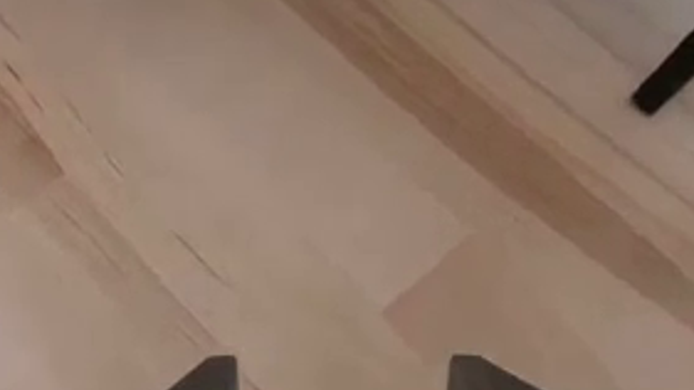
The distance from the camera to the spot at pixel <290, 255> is 26.0 cm.
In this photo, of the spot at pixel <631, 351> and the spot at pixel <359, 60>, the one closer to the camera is the spot at pixel <631, 351>.
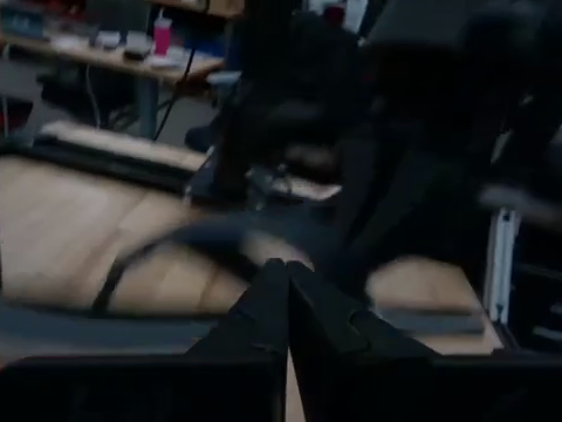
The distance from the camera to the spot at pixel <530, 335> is 58.9 cm.
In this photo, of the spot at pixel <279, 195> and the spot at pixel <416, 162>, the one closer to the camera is the spot at pixel <416, 162>.
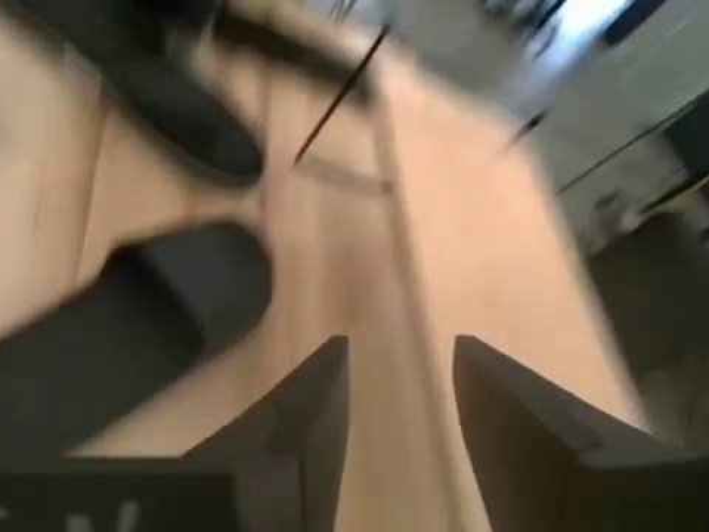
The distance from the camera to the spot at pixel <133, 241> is 30.0 cm.
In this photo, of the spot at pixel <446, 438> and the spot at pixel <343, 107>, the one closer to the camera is the spot at pixel <446, 438>.
